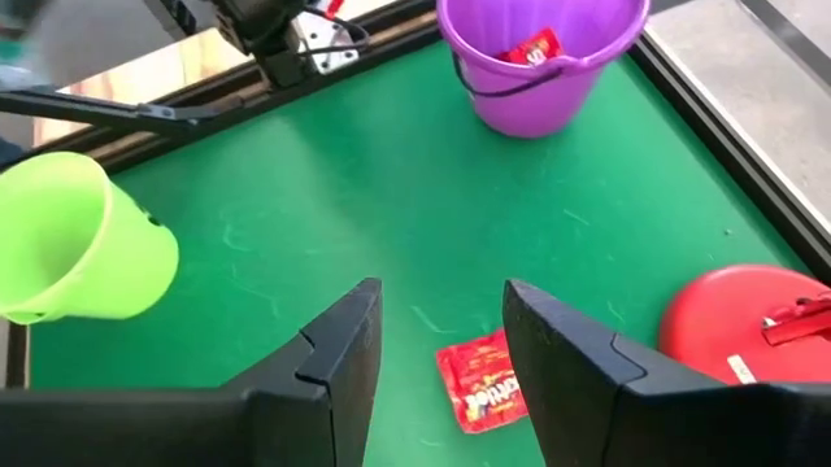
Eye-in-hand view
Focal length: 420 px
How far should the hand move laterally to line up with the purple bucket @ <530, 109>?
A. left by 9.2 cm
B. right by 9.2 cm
B.
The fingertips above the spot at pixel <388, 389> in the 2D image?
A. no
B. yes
B.
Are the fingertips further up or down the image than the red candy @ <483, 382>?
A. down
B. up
B.
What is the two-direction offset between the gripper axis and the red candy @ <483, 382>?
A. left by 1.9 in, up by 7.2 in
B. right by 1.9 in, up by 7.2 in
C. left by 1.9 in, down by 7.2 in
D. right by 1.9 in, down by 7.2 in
D.
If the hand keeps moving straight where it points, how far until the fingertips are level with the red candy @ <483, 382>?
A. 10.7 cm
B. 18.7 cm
B.
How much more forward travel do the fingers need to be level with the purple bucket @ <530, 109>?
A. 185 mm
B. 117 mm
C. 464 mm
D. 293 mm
D.
